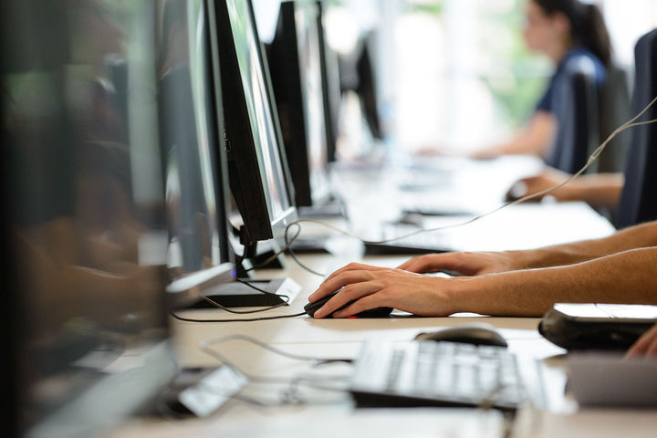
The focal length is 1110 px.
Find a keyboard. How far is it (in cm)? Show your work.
Location: (435, 375)
Opposite edges: (355, 373), (519, 379)
Size in the image = √((519 - 355)² + (379 - 373)²) = 164 px
Physical size ≈ 17.5 cm
Depth = focal length × physical size / size in the image = 1110 × 17.5 / 164 = 118.4 cm
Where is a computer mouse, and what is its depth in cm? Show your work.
Location: (466, 335)
Opposite edges: (418, 334), (504, 338)
Size in the image = √((504 - 418)² + (338 - 334)²) = 86 px
Physical size ≈ 10.1 cm
Depth = focal length × physical size / size in the image = 1110 × 10.1 / 86 = 130.4 cm
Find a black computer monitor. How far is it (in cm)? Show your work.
Location: (363, 80)
Opposite edges: (359, 37), (373, 137)
Size in the image = √((373 - 359)² + (137 - 37)²) = 101 px
Physical size ≈ 35.0 cm
Depth = focal length × physical size / size in the image = 1110 × 35.0 / 101 = 384.7 cm
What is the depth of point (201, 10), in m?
1.435
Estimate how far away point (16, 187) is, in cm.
95.9
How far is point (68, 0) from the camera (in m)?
1.023
